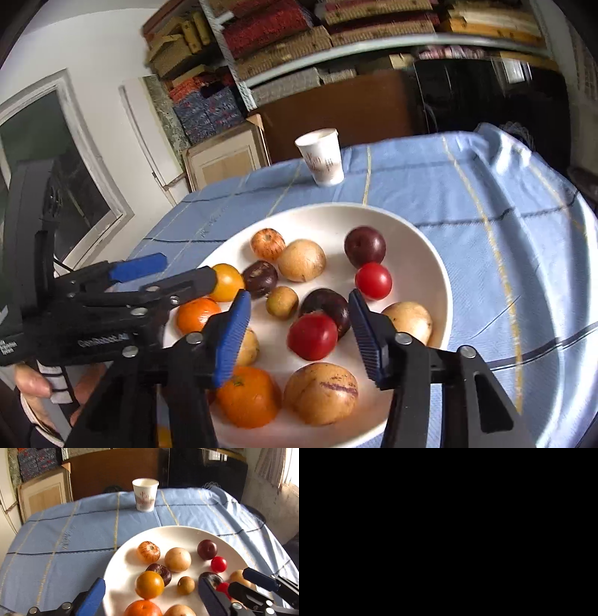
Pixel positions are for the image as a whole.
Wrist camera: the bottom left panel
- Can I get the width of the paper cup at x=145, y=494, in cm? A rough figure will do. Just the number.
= 6
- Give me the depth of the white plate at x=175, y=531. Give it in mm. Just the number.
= 263
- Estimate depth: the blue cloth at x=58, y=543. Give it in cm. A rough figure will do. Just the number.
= 27
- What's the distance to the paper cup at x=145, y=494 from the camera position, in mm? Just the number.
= 327
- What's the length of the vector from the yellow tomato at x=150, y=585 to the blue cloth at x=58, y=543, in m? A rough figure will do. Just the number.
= 0.26
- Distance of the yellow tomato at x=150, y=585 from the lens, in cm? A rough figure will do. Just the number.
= 15
